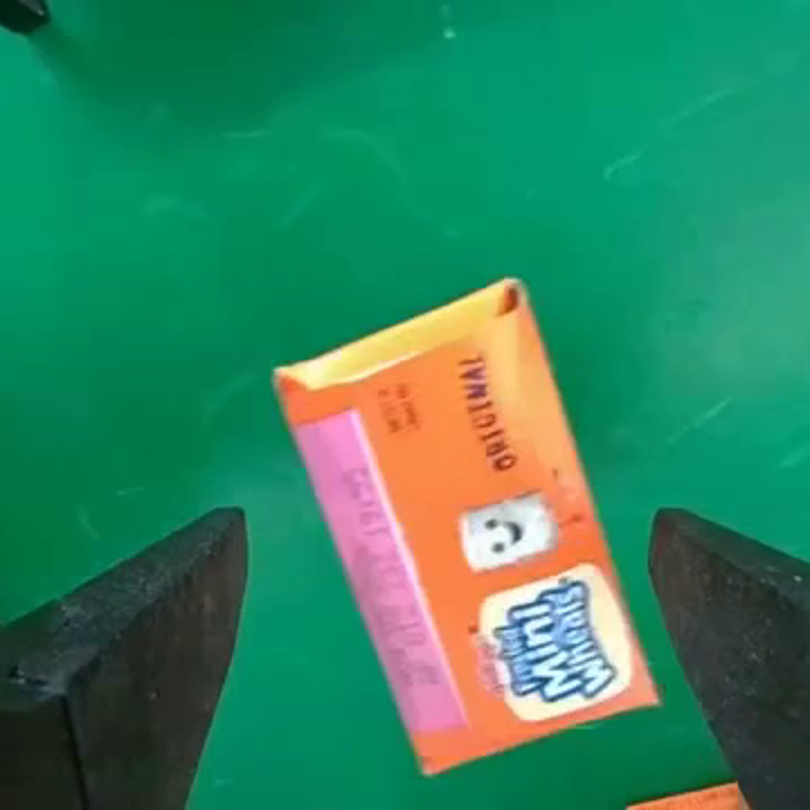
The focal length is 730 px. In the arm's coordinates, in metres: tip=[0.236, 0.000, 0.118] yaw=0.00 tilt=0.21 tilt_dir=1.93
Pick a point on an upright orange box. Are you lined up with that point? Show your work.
Upright orange box: pixel (469, 529)
Where the gripper would land: (451, 535)
Error right in the image ~ 0.002 m
Error up in the image ~ 0.001 m
Image right, in the arm's axes = (cos(yaw), sin(yaw)) = (cos(0.00), sin(0.00)) = (1.000, 0.000)
Image up, in the arm's axes = (-sin(yaw), cos(yaw)) = (0.000, 1.000)
Move = error right * image right + error up * image up = 0.002 * (1.000, 0.000) + 0.001 * (0.000, 1.000) = (0.002, 0.001) m
Goal = tip + move = (0.236, 0.000) + (0.002, 0.001) = (0.238, 0.001) m
Distance to move = sqrt(0.002**2 + 0.001**2) = 0.002 m
Lined up (within 0.02 m)? 0.002 < 0.02, so yes
